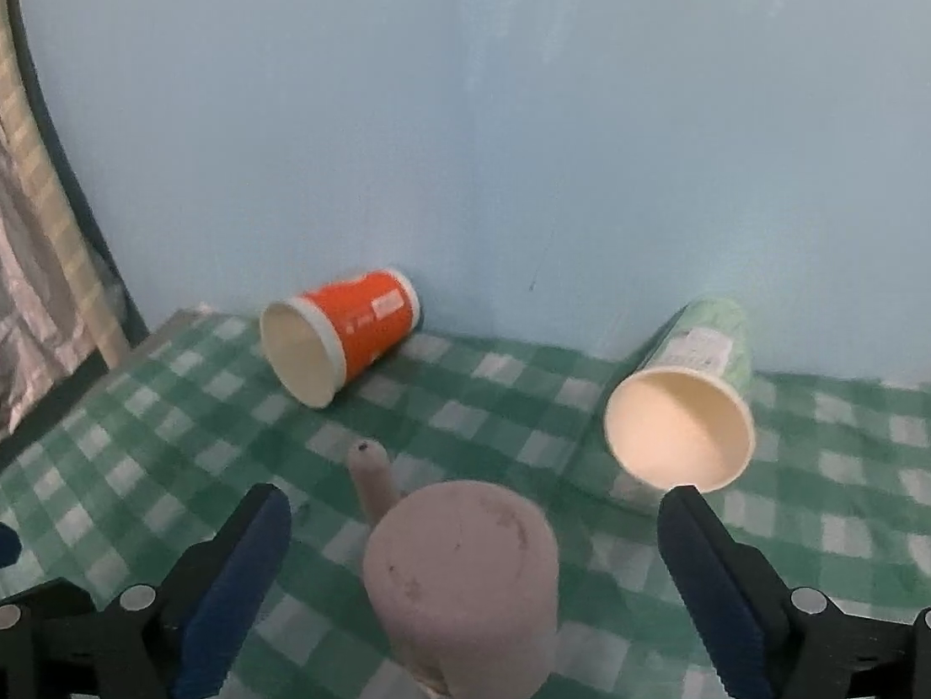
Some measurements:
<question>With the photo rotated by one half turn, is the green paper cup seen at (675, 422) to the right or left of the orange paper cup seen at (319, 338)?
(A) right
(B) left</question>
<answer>(B)</answer>
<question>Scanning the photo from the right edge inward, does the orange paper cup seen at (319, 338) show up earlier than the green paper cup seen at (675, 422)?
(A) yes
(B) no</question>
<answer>(B)</answer>
